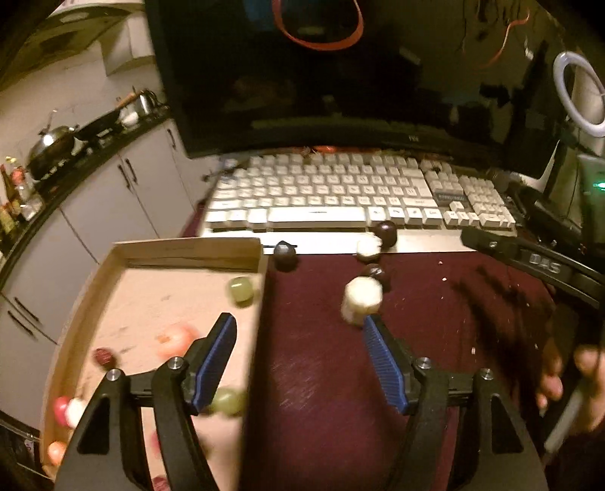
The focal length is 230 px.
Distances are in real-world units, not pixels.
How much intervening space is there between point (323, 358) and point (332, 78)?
31.4 cm

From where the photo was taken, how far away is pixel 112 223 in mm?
743

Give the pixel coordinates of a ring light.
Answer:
[579, 98]

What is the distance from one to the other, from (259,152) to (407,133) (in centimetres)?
22.6

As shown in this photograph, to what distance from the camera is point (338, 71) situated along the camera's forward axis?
0.738 ft

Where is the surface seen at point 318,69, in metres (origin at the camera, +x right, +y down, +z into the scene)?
(0.024, -0.236, 0.225)

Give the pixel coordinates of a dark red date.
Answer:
(103, 356)

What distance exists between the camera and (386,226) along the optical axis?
0.742ft

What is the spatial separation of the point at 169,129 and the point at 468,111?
1383mm

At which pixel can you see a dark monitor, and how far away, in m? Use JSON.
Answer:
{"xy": [340, 76], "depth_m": 0.230}

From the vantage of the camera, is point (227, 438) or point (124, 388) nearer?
point (124, 388)

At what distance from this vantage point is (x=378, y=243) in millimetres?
223

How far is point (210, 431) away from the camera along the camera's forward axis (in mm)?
123

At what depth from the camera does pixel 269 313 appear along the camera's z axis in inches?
7.79

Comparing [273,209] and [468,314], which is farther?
[273,209]

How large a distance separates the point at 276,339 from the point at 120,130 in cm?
142.0

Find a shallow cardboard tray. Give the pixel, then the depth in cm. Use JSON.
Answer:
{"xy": [189, 251], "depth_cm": 22.3}

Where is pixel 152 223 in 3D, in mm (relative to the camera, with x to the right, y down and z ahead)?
(-755, -168, 1020)

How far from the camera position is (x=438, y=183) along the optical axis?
0.270m

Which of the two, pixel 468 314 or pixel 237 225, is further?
pixel 237 225

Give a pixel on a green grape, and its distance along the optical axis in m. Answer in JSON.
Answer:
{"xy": [241, 290], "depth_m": 0.195}

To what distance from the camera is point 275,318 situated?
0.194 m

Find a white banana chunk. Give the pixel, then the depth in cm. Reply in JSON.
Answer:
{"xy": [361, 298], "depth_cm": 16.5}
